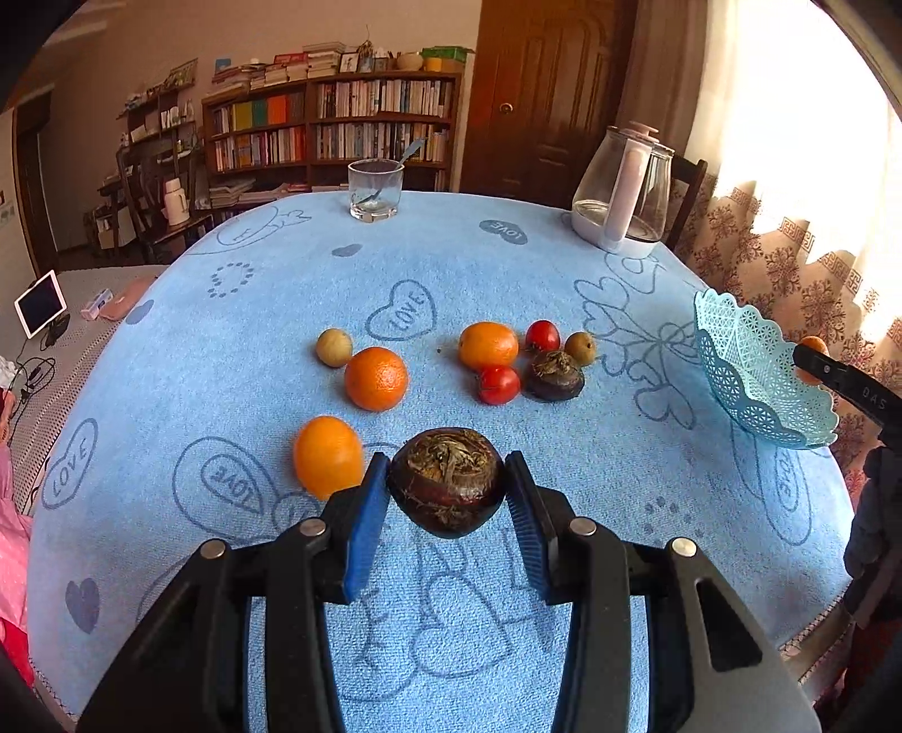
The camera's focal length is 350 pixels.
Operator: If you pull the light blue lattice basket at pixel (734, 375) toward the centre of the photo, on which side of it are you, left or right?
A. right
B. left
Robot: B
Operator: Someone says the tan round fruit at pixel (333, 344) is farther from the camera than the dark brown oval fruit at pixel (446, 484). Are they right?
A. no
B. yes
Robot: B
